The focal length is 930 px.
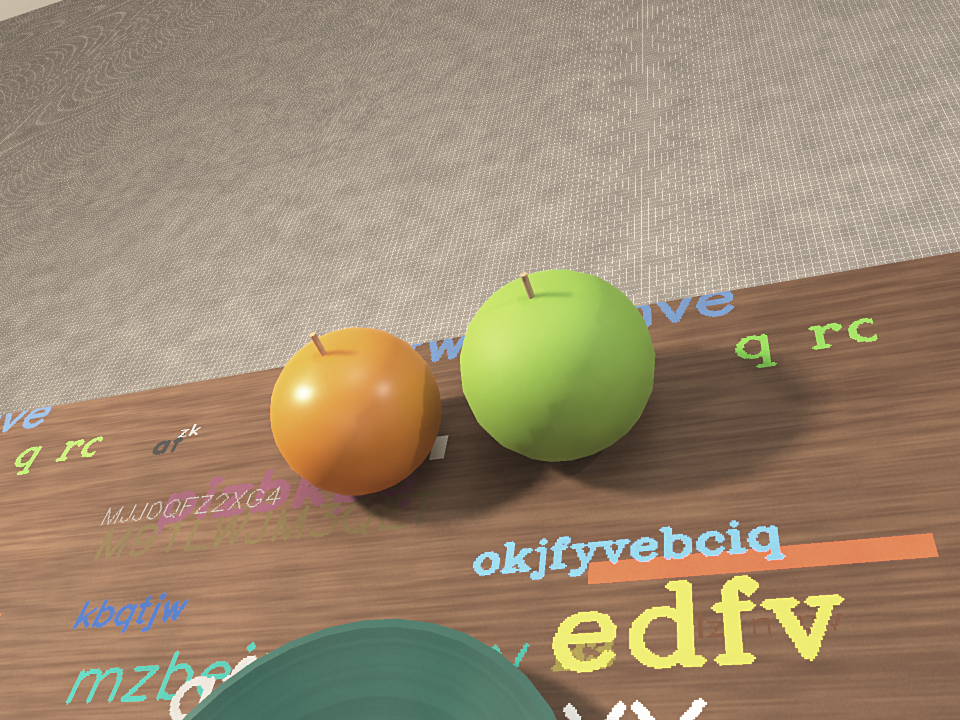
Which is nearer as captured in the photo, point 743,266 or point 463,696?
point 463,696

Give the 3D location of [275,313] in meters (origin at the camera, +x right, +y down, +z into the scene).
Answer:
(-0.405, -0.092, 1.830)

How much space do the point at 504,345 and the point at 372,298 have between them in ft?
4.78

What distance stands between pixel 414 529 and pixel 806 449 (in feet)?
0.48

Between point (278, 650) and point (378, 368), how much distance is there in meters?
0.10

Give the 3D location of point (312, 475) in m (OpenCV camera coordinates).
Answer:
(-0.063, 0.044, 0.349)

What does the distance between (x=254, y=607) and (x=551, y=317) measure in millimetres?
159

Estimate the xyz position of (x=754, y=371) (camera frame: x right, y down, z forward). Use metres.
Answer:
(0.106, 0.004, 0.358)

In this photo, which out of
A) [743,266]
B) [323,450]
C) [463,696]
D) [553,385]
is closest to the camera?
[463,696]

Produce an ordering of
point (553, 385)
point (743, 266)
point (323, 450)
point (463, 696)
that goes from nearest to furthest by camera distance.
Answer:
point (463, 696)
point (553, 385)
point (323, 450)
point (743, 266)

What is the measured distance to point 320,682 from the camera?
0.977 ft

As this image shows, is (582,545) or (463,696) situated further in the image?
(582,545)

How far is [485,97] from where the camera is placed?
2.26 metres

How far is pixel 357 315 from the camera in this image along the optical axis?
5.672 feet

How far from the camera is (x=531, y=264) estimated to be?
65.66 inches

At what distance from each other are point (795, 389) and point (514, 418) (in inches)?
4.28

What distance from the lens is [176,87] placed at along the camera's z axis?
3130 mm

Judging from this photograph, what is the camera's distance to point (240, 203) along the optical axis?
2.27 metres

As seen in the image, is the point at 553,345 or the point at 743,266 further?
the point at 743,266

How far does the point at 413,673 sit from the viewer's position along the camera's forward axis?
11.38 inches

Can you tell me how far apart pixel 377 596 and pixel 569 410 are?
0.325 feet

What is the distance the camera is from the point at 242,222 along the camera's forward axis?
2.19 m

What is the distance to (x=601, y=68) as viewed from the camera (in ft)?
7.13
